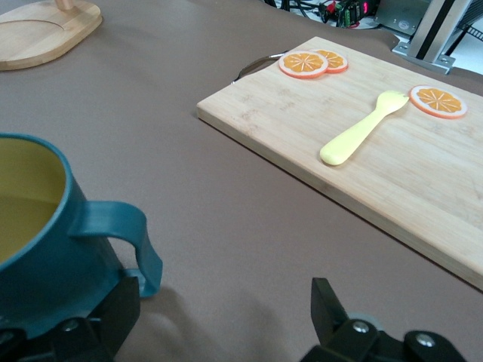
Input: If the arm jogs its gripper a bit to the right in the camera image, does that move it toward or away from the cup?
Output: Away from.
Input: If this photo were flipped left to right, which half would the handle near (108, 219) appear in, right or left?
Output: Right.
